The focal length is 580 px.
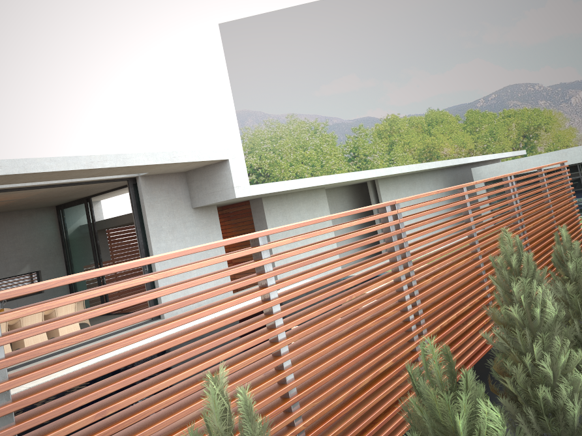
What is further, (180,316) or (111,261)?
(111,261)

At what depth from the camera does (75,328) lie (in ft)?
39.9

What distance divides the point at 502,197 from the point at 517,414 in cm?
320

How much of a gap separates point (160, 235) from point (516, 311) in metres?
9.71

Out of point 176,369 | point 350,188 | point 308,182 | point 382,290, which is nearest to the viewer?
point 176,369

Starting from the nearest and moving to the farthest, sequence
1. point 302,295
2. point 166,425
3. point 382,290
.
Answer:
1. point 166,425
2. point 382,290
3. point 302,295

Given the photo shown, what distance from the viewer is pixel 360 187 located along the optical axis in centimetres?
2383

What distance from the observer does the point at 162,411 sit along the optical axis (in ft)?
9.83

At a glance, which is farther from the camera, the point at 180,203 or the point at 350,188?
the point at 350,188

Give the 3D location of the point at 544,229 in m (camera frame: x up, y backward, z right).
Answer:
(-0.16, -8.97, 3.87)

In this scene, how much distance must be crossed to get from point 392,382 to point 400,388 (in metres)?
0.14

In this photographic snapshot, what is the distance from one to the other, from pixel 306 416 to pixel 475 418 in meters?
1.01

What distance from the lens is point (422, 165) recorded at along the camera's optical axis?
21807 mm

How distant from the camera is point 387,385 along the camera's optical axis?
4.60m

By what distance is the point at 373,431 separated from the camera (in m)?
4.27

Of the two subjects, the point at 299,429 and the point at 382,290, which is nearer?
the point at 299,429

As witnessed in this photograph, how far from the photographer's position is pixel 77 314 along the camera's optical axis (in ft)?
8.46

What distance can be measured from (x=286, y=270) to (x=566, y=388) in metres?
2.65

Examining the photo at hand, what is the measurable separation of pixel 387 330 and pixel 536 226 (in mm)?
5100

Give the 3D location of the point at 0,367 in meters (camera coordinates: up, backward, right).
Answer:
(-0.58, -2.27, -1.12)

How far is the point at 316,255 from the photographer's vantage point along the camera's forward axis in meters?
4.16

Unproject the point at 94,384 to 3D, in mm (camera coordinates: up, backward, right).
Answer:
(-764, -2713, -902)

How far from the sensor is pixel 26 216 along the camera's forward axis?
15800mm
